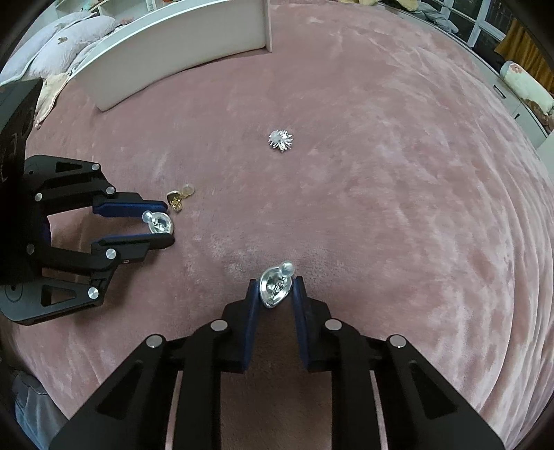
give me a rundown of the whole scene Two black grippers are working over a surface covered in wrinkled pinkish-brown fabric. One comes in from the left and one from the bottom, each with a small shiny silver piece at its fingertips. A spiky silver piece and a small gold-coloured piece also lie on the fabric, with a white box-like object at the top left.
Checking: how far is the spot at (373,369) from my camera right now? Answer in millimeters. 63
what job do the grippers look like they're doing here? Picking up or sorting small jewelry
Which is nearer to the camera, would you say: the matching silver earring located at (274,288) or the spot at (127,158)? matching silver earring located at (274,288)
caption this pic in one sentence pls Two black robotic grippers handle small silver jewelry-like pieces on a wrinkled pinkish-brown cloth.
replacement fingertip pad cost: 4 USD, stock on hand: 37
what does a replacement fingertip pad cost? 4 USD
